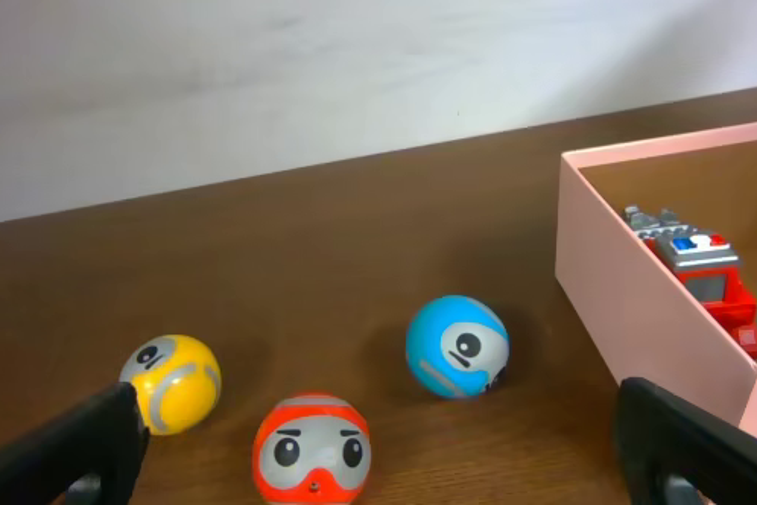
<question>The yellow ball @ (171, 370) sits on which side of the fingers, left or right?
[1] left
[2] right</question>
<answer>1</answer>
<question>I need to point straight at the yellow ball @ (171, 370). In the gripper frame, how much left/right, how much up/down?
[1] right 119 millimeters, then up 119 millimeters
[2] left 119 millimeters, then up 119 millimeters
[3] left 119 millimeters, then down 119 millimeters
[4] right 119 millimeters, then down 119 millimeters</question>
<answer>3</answer>
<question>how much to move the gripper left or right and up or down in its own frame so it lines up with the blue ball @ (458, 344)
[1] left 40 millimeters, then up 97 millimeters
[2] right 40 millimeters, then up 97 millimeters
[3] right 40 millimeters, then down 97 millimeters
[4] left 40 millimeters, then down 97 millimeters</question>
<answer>3</answer>
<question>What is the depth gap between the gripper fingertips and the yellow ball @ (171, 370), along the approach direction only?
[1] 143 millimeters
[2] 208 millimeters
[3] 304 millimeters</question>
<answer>1</answer>
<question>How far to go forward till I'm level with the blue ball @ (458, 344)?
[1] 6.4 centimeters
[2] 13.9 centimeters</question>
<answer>2</answer>
